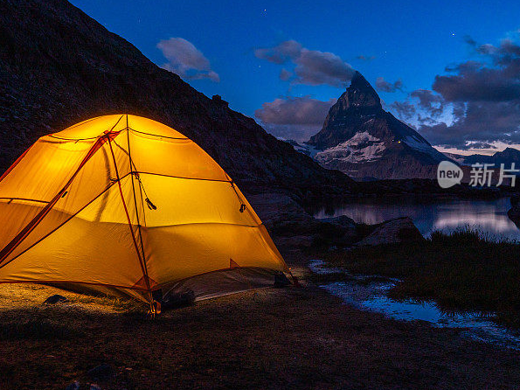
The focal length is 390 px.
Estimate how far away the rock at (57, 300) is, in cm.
598.8
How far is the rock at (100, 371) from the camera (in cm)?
368.0
